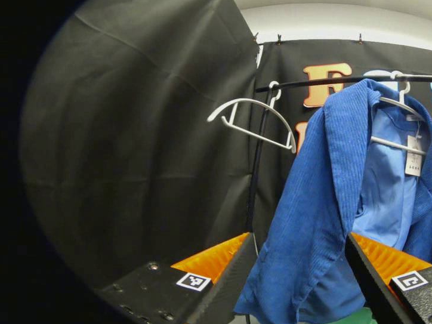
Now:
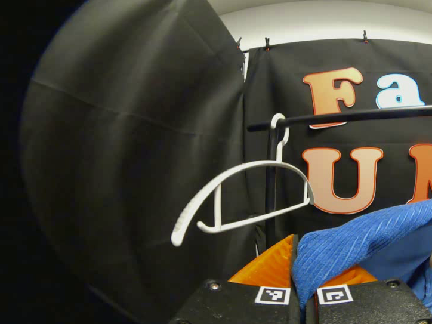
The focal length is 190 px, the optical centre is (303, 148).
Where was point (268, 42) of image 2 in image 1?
[279, 38]
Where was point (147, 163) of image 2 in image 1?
[180, 111]
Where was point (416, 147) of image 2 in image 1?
hidden
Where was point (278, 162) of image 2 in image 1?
[270, 107]
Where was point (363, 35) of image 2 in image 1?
[359, 37]
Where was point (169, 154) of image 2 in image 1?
[195, 109]
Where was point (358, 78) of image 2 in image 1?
[348, 71]
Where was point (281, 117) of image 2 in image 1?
[276, 83]
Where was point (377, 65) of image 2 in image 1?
[366, 62]
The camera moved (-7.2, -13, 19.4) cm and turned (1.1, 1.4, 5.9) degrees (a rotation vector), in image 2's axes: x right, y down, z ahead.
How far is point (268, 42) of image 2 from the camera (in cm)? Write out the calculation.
Same point in image 1: (279, 38)
Lens distortion: too large to triangulate
Estimated depth ≈ 97.4 cm
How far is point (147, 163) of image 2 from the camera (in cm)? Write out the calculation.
Same point in image 1: (180, 111)
Lens distortion: too large to triangulate
Estimated depth ≈ 34.4 cm
